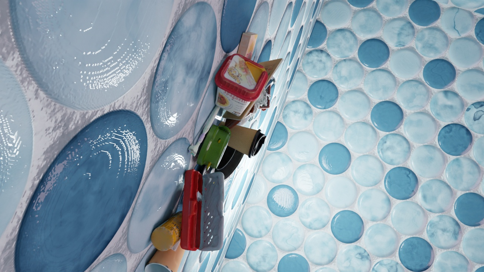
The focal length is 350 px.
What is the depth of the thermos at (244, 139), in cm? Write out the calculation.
Edge pixels: (229, 130), (266, 137)
True size parallel to the image plane ~ 11.3 cm
Size in pixels = sqrt((266 - 229)**2 + (137 - 130)**2) = 38 px
Distance = focal length * true size / size in pixels = 350 * 11.3 / 38 = 104.1 cm
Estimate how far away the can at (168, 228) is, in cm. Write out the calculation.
Edge pixels: (151, 240), (181, 217)
True size parallel to the image plane ~ 9.7 cm
Size in pixels = sqrt((181 - 151)**2 + (240 - 217)**2) = 38 px
Distance = focal length * true size / size in pixels = 350 * 9.7 / 38 = 89.3 cm
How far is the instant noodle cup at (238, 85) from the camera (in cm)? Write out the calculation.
Edge pixels: (250, 59), (224, 109)
True size parallel to the image plane ~ 14.4 cm
Size in pixels = sqrt((250 - 224)**2 + (109 - 59)**2) = 56 px
Distance = focal length * true size / size in pixels = 350 * 14.4 / 56 = 90.0 cm
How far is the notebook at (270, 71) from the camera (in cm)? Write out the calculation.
Edge pixels: (274, 59), (232, 119)
True size parallel to the image plane ~ 21.0 cm
Size in pixels = sqrt((274 - 232)**2 + (119 - 59)**2) = 73 px
Distance = focal length * true size / size in pixels = 350 * 21.0 / 73 = 100.7 cm
